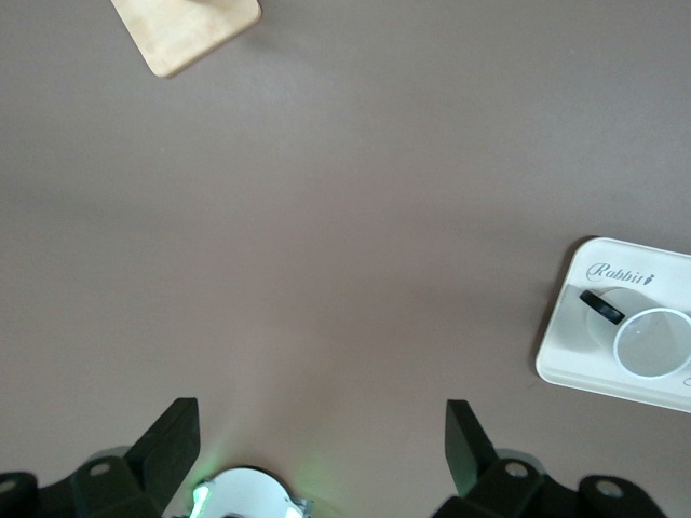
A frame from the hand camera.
Query: Pick the farther one: the point at (69,360) or the cup @ (652,343). Answer in a sentence.
Result: The point at (69,360) is the farther one.
Query: Depth of the tray @ (563,356) from the viewer? Tell me briefly.
Result: Roughly 599 millimetres from the viewpoint.
Query: Camera-to-point at (332,117) range? Tell me briefly.
Result: Somewhere near 538 millimetres.
Query: camera to the point at (14,260) distance pls
Answer in a sentence.
Result: The camera is 627 millimetres from the point at (14,260).
Query: Checking: how far is the point at (642,312) from my camera right now? Tell me briefly.
Result: Looks like 484 millimetres.
